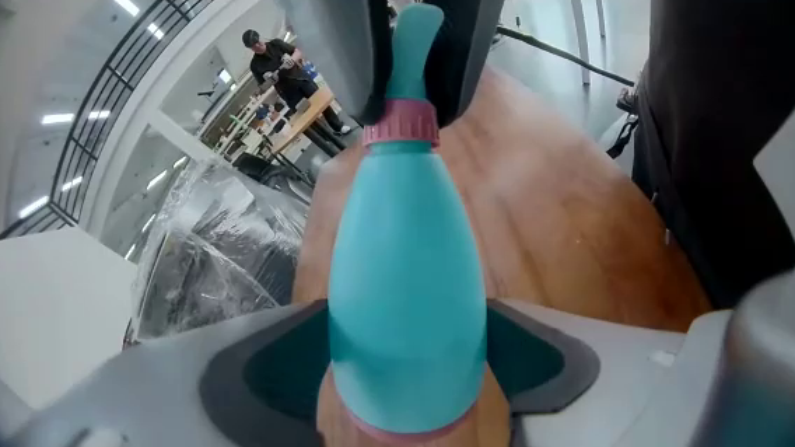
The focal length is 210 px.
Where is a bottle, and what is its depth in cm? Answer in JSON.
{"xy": [406, 294], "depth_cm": 6.0}
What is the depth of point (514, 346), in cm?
5.8
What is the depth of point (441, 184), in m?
0.069
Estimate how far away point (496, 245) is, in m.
0.239
